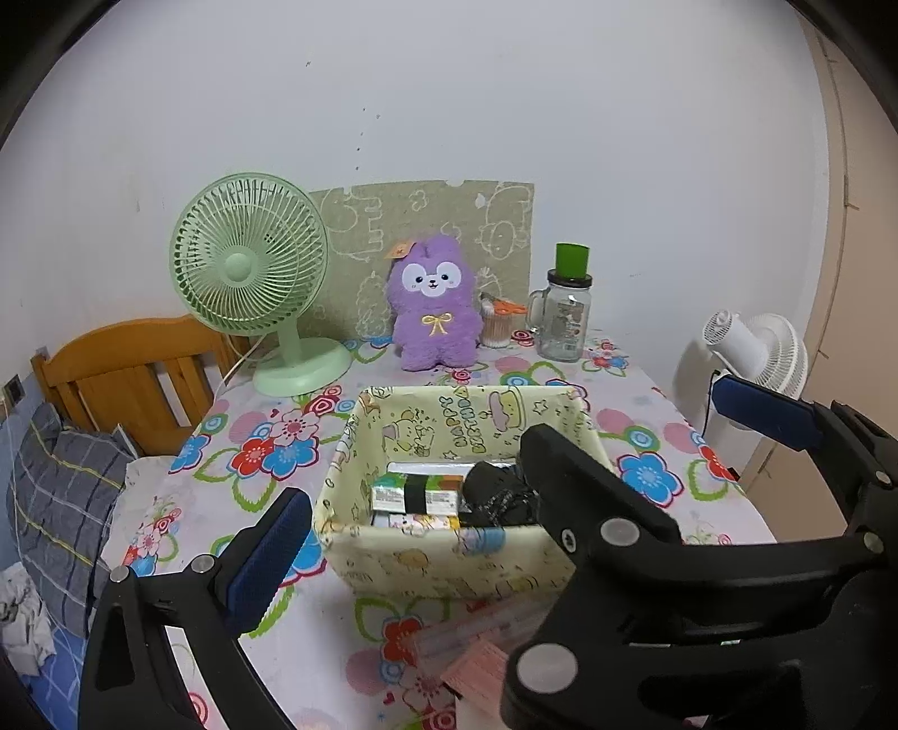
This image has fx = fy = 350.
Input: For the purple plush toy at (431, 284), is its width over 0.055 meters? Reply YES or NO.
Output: YES.
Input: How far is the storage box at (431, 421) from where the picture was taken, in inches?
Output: Roughly 12.4 inches.
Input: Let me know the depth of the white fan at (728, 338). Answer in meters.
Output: Roughly 0.528 meters.
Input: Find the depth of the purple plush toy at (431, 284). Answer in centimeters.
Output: Roughly 50.1 centimeters.
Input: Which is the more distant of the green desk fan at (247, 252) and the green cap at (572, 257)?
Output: The green cap.
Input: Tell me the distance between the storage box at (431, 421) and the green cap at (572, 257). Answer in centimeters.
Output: Roughly 33.2 centimeters.
